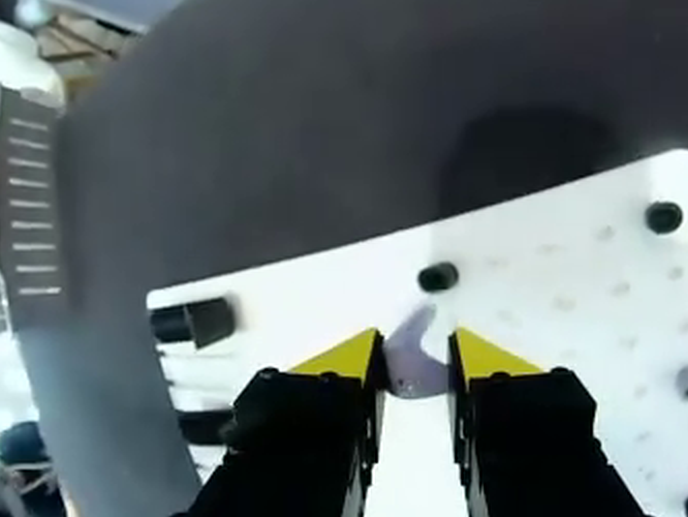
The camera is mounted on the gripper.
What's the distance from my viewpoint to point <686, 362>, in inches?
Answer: Close to 4in.
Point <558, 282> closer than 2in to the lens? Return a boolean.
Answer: false
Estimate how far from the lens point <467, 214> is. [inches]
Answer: Roughly 6in.
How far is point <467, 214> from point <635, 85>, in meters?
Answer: My estimate is 0.08m.
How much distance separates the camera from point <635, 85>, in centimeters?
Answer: Estimated at 12cm.
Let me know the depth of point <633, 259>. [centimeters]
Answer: Its depth is about 12cm.
